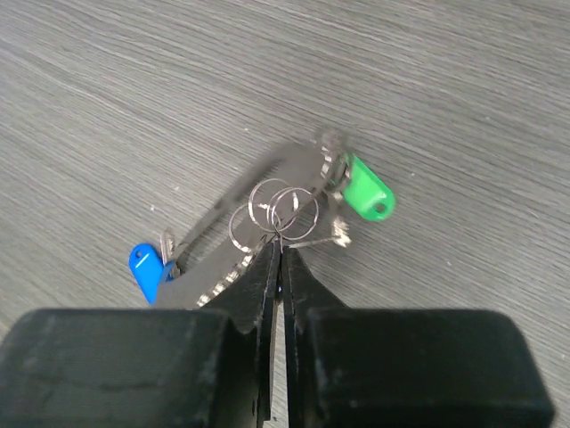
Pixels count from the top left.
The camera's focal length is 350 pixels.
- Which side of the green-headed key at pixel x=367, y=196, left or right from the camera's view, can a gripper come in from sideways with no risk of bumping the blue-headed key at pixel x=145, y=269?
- right
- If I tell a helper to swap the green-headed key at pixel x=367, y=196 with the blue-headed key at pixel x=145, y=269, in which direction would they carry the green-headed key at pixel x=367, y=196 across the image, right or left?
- left
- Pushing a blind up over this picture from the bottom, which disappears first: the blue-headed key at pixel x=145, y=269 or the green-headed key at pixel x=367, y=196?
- the blue-headed key
